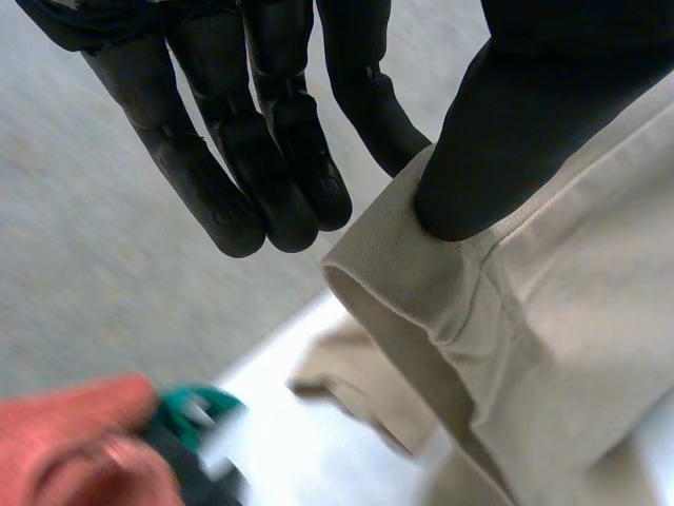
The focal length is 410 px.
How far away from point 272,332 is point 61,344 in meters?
0.292

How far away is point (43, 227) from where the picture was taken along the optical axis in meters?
0.540

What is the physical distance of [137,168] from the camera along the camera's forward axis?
0.579 metres

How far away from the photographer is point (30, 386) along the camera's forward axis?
0.544m

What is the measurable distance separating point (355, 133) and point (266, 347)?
1.258 feet

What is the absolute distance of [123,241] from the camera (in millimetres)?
578

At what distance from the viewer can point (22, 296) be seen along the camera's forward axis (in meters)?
0.536

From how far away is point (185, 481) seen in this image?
0.342 metres

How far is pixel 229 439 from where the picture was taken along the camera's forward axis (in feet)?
1.546

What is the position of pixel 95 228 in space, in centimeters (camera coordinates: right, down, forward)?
(-33.3, -3.9, 56.4)

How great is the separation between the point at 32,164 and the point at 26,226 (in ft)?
0.261

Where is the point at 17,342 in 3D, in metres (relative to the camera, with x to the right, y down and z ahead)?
(-0.420, 0.112, 0.536)

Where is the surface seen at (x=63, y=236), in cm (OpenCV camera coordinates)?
(-36.8, -2.7, 55.0)

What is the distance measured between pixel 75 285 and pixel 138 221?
11.8 centimetres

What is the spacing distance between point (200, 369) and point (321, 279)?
0.236 metres

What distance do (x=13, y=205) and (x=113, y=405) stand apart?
35.8 centimetres

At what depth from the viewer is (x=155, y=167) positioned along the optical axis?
58.7 cm

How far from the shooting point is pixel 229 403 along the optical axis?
49.6cm
